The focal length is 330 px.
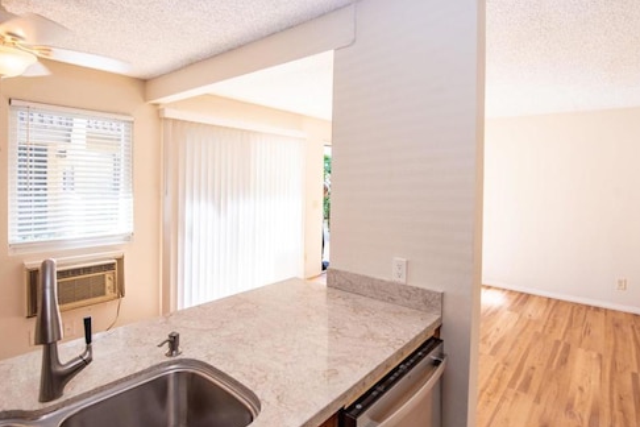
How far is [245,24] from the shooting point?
194cm

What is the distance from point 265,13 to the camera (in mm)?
1799

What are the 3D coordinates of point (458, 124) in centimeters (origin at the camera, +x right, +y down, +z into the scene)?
(58, -37, 131)

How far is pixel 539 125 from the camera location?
4112 mm

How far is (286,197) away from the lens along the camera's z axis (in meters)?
4.48

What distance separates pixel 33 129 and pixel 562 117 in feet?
17.9

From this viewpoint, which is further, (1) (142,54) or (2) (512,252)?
(2) (512,252)

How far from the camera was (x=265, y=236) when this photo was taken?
14.0 feet

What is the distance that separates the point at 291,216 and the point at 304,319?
3181 mm

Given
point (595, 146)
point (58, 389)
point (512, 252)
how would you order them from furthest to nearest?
point (512, 252) > point (595, 146) > point (58, 389)

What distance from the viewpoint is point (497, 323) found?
3.49 metres

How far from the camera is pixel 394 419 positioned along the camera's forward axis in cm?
102

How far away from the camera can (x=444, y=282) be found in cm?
140

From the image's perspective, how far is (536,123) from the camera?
163 inches

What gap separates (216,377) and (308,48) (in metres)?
1.66

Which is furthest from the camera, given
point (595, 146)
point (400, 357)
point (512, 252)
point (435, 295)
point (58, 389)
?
point (512, 252)

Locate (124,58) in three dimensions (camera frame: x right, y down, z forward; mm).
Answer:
(-1488, -1200, 2620)

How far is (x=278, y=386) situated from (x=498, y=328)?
3158mm

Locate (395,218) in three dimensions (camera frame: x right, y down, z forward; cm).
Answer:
(36, 2, 154)

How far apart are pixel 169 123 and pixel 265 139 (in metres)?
1.11

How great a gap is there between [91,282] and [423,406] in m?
2.90

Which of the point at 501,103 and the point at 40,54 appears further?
the point at 501,103

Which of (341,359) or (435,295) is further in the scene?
(435,295)
